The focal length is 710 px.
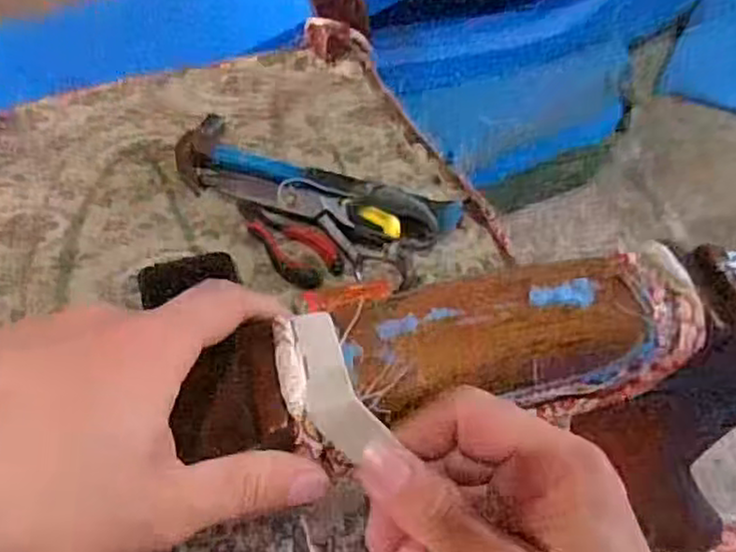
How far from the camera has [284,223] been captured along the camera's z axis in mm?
624

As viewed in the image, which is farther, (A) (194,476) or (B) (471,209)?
(B) (471,209)

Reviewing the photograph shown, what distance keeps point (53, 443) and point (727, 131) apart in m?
1.583

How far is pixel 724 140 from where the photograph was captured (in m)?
1.512

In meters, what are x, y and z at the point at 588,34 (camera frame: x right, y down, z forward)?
(0.360, -0.398, 1.277)

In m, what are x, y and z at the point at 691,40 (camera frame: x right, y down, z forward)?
(0.653, -0.474, 1.593)

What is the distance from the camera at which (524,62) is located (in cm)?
130.5

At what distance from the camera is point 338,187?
612 mm

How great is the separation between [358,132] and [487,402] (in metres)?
0.555

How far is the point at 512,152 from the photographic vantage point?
1322 mm

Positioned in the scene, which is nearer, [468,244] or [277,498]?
[277,498]

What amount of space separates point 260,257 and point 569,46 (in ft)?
2.888

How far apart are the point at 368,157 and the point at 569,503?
54.1cm

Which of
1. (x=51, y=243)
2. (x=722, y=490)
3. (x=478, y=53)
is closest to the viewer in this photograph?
(x=51, y=243)

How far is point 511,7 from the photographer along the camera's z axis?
4.261 feet

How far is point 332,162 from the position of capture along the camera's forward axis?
70.1cm

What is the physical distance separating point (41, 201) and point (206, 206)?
0.154 m

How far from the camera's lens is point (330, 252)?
60.6 cm

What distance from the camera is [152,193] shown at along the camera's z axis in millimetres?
653

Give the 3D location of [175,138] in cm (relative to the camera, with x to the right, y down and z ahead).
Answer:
(-19.8, -13.8, 71.5)

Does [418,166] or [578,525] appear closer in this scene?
[578,525]

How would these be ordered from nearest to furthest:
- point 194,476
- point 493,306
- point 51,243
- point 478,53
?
point 194,476 < point 493,306 < point 51,243 < point 478,53

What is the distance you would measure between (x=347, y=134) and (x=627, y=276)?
0.511 m
